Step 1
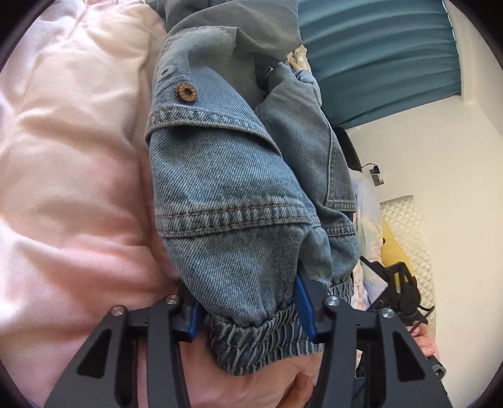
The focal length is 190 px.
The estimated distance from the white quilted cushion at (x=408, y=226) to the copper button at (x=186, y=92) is 141 cm.
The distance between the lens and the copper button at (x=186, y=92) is 8 cm.
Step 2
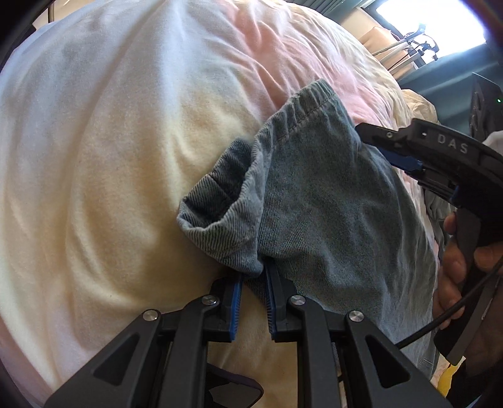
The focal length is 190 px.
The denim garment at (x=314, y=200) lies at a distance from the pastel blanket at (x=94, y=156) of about 12 cm.
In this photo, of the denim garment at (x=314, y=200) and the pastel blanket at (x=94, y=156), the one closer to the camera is the pastel blanket.
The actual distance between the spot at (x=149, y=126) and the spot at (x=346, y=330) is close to 12 cm.
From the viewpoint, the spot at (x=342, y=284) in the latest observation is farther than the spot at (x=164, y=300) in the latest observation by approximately 4 cm.
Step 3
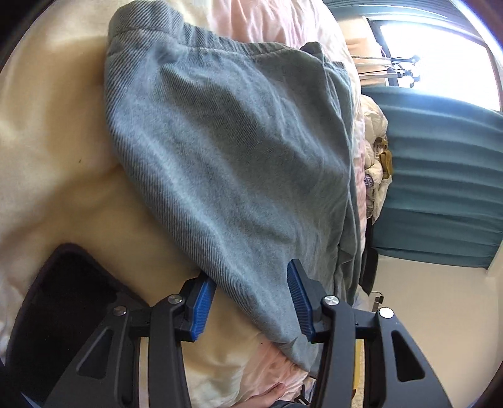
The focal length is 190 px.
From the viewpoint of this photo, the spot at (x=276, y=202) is 14 cm away.
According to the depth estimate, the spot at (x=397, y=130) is 108 cm from the camera.
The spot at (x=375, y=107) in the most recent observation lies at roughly 87 cm from the camera.
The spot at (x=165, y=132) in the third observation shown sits 8 cm from the camera.
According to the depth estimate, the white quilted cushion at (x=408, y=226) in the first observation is 97 cm from the camera.
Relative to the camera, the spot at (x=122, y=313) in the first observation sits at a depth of 6 cm.
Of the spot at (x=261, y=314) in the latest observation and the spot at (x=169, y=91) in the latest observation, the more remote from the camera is the spot at (x=261, y=314) in the latest observation.
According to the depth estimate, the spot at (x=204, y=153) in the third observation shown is 10 cm from the camera.
